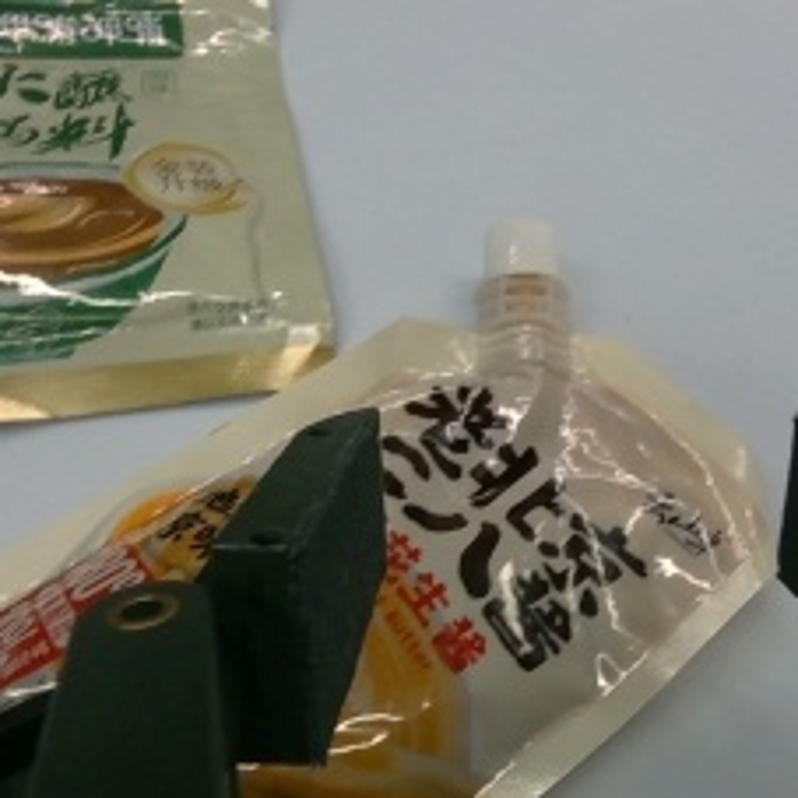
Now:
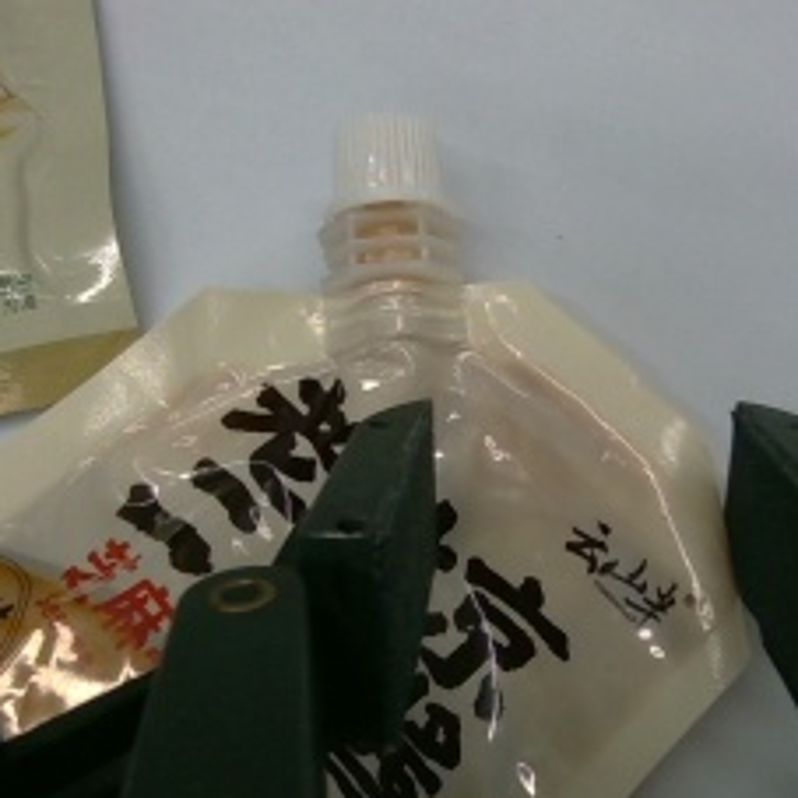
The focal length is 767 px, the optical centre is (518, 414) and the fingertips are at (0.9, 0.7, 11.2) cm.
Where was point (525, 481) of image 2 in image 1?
[613, 465]
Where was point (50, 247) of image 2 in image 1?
[275, 285]
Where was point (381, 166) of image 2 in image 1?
[519, 252]
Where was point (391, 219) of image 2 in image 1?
[529, 285]
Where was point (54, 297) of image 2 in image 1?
[277, 318]
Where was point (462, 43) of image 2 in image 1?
[562, 179]
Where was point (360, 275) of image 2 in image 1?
[506, 320]
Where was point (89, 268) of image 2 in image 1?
[301, 302]
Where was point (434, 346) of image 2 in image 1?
[553, 371]
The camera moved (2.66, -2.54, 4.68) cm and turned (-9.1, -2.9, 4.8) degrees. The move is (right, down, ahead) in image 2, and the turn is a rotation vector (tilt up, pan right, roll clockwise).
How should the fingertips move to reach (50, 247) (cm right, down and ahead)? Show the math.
In image 1: (275, 285)
Lens distortion: small
With the camera's turn undone = (275, 285) rotated by (9.1, 2.9, -4.8) degrees = (293, 178)
Shift in x = 293 − 50 = 243 px
Pixels from centre = 293 − 518 = -225 px
Depth = (focal length × move right − pixels from centre × move ahead) / shift = (767 × 2.66 − (-225) × 4.68) / 243 = (2040.22 − (-1053)) / 243 = 3093.22 / 243 = 12.7 cm
Right of the camera = (x − centre x) × depth / focal length = (50 − 518) × 12.7 / 767 = -7.7 cm
Down from the camera = (y − centre y) × depth / focal length = (247 − 414) × 12.7 / 767 = -2.8 cm
Offset = (right, down, depth) − fingertips = (-7.7, -2.8, 12.7) − (0.9, 0.7, 11.2) = (-8.6, -3.5, 1.5) cm
Is that point where the fingertips would close? no
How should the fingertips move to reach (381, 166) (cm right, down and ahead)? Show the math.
In image 1: (519, 252)
Lens distortion: small
With the camera's turn undone = (519, 252) rotated by (9.1, 2.9, -4.8) degrees = (539, 118)
Shift in x = 539 − 381 = 158 px
Pixels from centre = 539 − 518 = 21 px
Depth = (focal length × move right − pixels from centre × move ahead) / shift = (767 × 2.66 − 21 × 4.68) / 158 = (2040.22 − 98.28) / 158 = 1941.94 / 158 = 12.3 cm
Right of the camera = (x − centre x) × depth / focal length = (381 − 518) × 12.3 / 767 = -2.2 cm
Down from the camera = (y − centre y) × depth / focal length = (166 − 414) × 12.3 / 767 = -4.0 cm
Offset = (right, down, depth) − fingertips = (-2.2, -4.0, 12.3) − (0.9, 0.7, 11.2) = (-3.1, -4.7, 1.1) cm
Is that point where the fingertips would close? no
